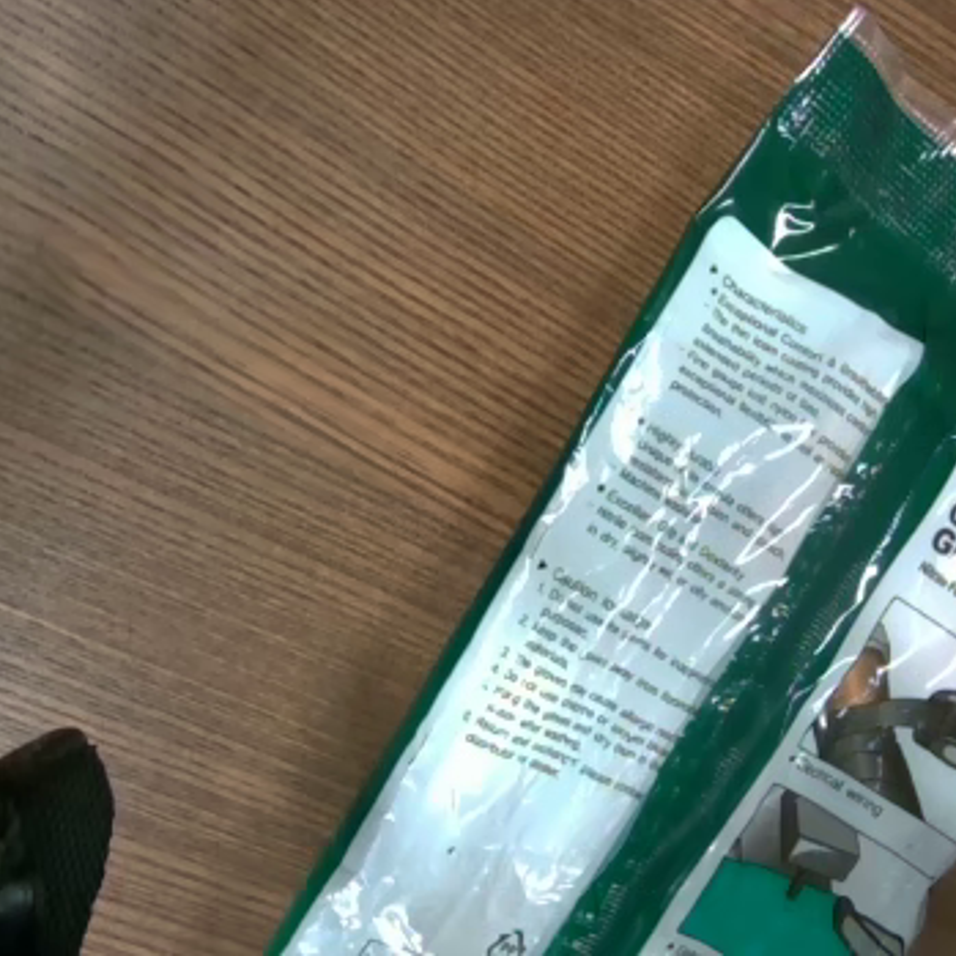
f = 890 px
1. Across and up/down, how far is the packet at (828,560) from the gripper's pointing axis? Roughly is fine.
The sideways and vertical offset from the gripper's axis to the packet at (828,560) is 5 cm to the right and 3 cm down.
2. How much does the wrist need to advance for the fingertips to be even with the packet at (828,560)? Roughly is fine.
The packet at (828,560) is 9 cm ahead.
